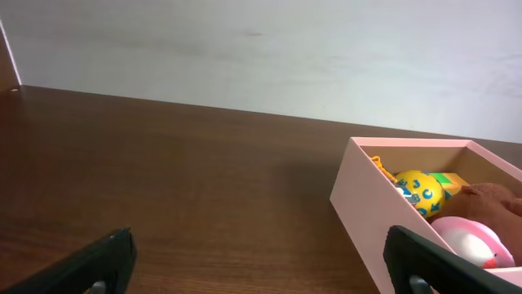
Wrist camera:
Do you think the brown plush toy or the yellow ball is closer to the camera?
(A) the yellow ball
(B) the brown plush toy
(B) the brown plush toy

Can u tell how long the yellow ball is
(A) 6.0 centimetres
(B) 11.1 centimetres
(A) 6.0 centimetres

